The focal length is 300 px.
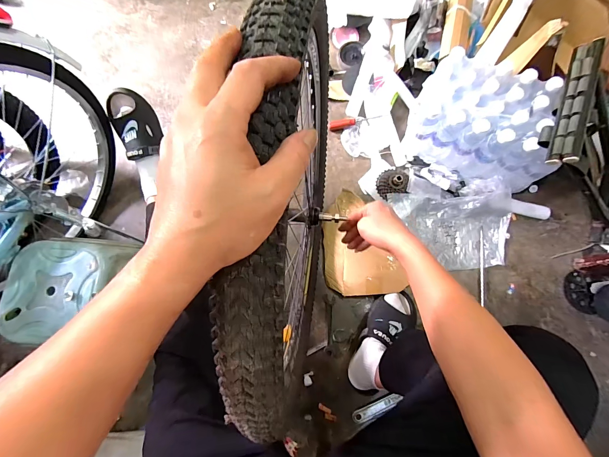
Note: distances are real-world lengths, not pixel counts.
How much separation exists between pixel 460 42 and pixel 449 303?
2.840 feet

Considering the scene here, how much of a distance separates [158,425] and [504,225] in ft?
3.080

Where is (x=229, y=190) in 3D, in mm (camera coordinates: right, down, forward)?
(-42, -21, 166)

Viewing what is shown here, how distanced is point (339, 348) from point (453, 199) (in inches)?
20.97

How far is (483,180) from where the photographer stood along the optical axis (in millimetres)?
848

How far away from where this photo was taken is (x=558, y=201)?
2.909ft

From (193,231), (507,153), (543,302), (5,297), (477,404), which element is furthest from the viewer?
(543,302)

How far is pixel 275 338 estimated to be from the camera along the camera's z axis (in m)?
0.233

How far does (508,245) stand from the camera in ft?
2.856

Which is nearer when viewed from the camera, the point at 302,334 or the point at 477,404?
the point at 477,404

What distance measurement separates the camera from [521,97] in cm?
72.5

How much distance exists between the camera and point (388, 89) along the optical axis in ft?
3.068

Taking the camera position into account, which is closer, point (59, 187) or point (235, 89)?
point (235, 89)

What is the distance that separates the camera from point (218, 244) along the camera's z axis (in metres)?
0.172

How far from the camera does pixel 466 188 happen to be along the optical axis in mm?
883

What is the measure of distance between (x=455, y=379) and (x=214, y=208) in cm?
31.7

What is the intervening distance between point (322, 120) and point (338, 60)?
44.4cm

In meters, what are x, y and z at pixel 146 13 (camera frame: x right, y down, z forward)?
(-0.587, -0.801, 1.107)

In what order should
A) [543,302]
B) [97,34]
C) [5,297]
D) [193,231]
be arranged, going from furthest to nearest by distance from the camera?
1. [97,34]
2. [543,302]
3. [5,297]
4. [193,231]

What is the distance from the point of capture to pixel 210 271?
18.3cm

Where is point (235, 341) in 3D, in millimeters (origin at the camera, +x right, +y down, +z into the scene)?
(-52, 85, 224)

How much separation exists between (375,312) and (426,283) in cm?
41.6

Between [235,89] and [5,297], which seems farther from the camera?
[5,297]
